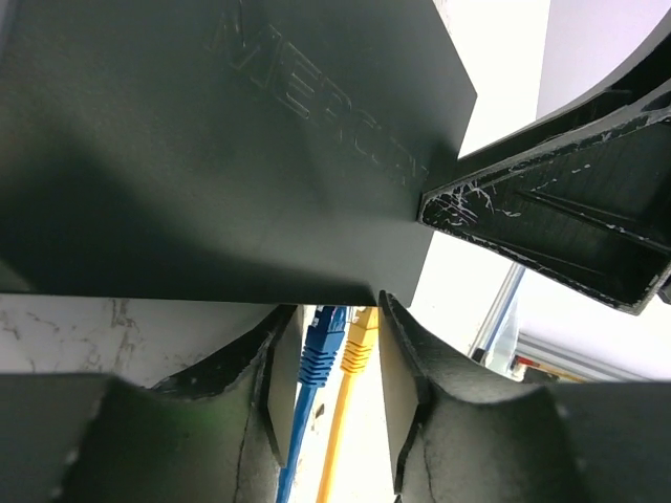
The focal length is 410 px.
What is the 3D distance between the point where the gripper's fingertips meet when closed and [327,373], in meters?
0.027

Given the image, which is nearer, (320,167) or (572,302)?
(320,167)

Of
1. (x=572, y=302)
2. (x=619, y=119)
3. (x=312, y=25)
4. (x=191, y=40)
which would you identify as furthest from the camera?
(x=572, y=302)

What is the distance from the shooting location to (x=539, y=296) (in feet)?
2.225

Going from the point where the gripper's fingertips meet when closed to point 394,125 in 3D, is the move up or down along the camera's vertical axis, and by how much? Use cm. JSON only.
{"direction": "up", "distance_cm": 5.9}

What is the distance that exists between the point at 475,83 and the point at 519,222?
134mm

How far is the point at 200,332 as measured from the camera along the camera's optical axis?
0.391 ft

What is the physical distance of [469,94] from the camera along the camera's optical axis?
0.565ft

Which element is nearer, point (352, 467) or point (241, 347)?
point (241, 347)

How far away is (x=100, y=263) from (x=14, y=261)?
11 millimetres

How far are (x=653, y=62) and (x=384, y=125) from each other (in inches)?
4.25

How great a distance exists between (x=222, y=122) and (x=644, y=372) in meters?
0.823

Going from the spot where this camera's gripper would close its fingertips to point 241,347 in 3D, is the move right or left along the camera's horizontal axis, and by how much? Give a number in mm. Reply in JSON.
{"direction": "left", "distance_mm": 22}

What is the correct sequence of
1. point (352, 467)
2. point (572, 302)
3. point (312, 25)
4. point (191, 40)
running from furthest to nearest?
point (572, 302)
point (352, 467)
point (312, 25)
point (191, 40)

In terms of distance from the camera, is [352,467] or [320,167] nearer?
[320,167]

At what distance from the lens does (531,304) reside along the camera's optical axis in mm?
705

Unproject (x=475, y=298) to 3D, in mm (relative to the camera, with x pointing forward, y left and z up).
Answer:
(402, -131, -44)

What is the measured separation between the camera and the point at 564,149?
0.431 ft

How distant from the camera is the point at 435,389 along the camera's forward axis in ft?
0.226

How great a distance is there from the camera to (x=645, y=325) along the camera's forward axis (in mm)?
601

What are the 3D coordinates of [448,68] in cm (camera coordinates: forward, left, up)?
(14.9, -3.9, 6.7)

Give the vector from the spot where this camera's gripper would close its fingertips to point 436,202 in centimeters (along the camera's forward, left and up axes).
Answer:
(0.5, -3.7, 3.8)

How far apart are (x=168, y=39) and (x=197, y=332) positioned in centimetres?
8.0

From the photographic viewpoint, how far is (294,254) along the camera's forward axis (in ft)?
0.340

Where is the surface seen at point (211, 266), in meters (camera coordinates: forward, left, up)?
(0.082, 0.026, -0.003)

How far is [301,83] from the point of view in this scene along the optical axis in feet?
0.294

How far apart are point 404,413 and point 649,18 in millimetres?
445
